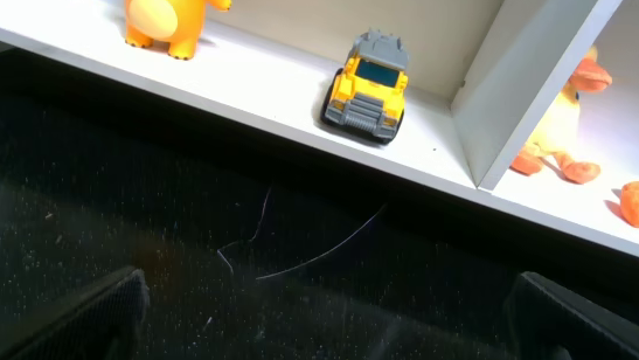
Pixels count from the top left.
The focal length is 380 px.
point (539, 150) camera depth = 36.2 centimetres
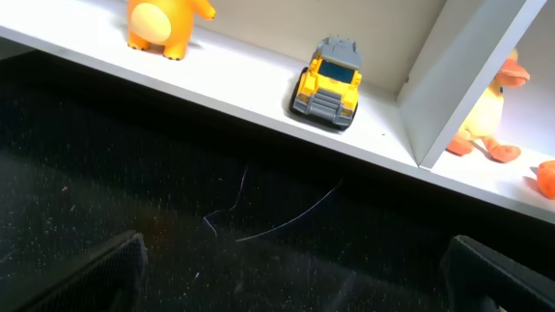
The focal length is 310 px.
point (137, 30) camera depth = 32.6 centimetres
